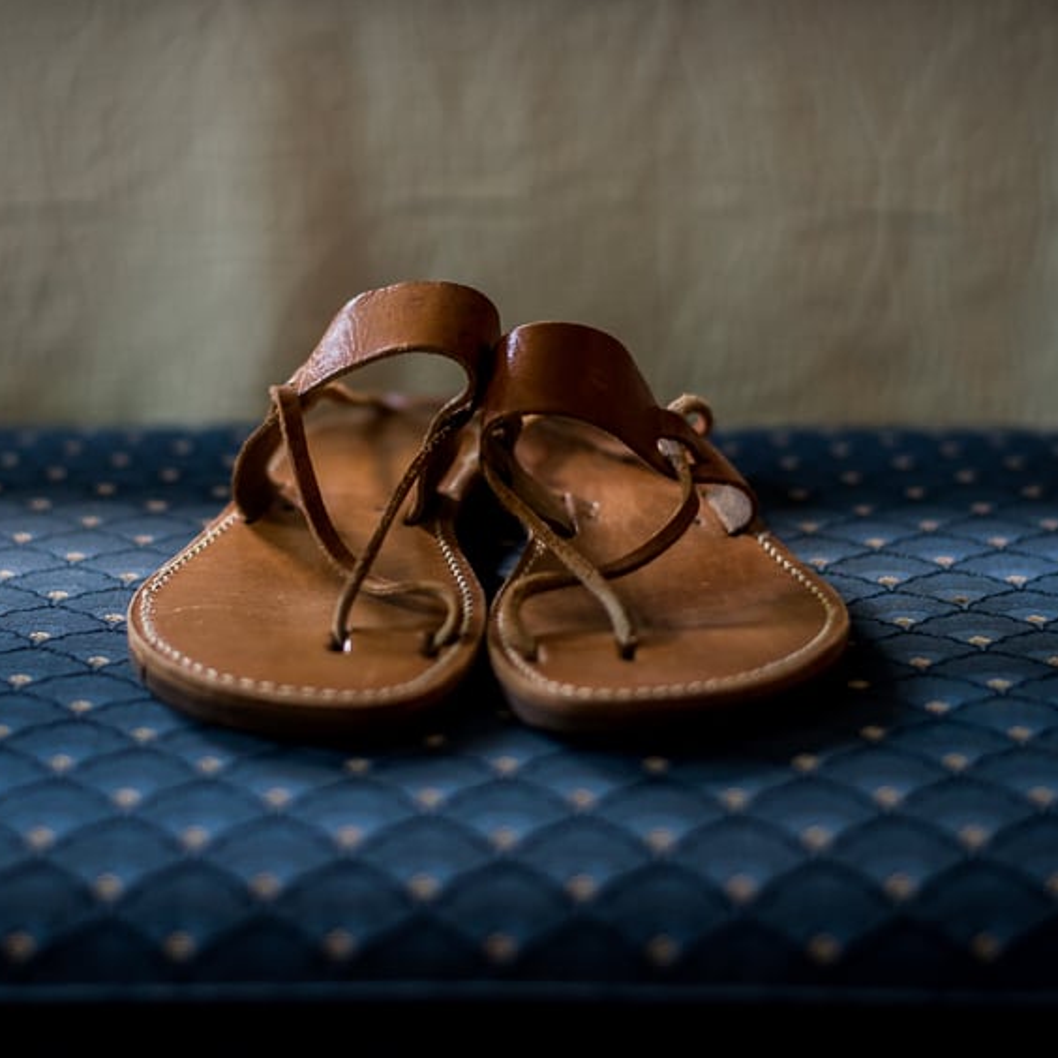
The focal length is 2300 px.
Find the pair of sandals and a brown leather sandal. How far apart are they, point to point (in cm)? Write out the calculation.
Pair of sandals: at (404, 574), depth ≈ 63.1 cm
Brown leather sandal: at (334, 541), depth ≈ 61.4 cm
Gap in the image plane ≈ 2.1 cm
Depth gap = 63.1 - 61.4 = 1.7 cm
Total distance = sqrt(gap in the image plane^2 + depth gap^2) = sqrt(2.1^2 + 1.7^2) = 2.7 cm
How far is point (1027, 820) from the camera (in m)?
0.526
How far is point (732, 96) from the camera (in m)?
0.810
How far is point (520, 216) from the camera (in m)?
0.826
